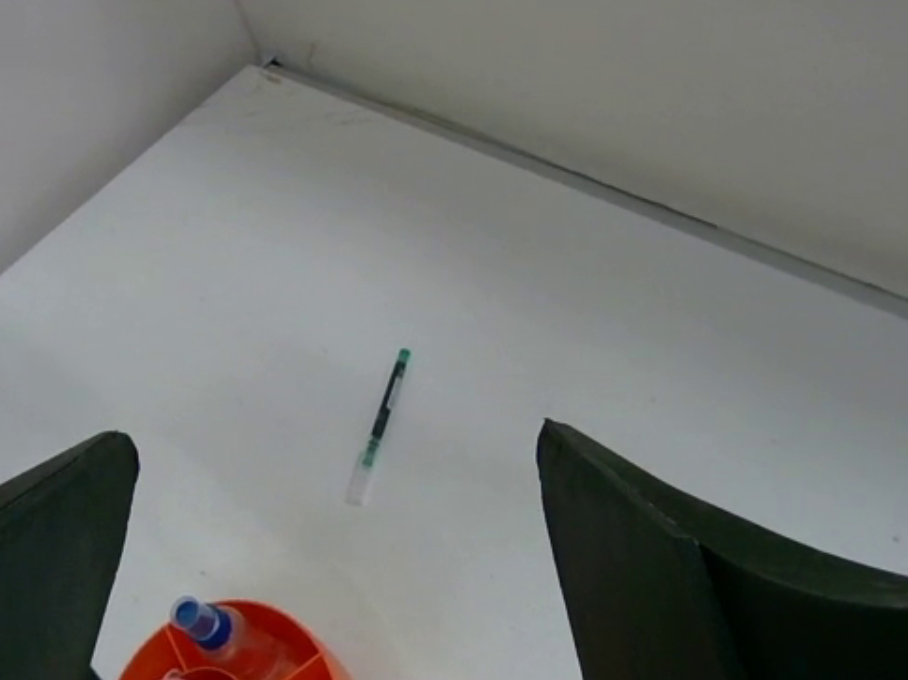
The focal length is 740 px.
Q: Is the bottle at (242, 650)'s width bigger than 10 millimetres?
A) No
B) Yes
A: B
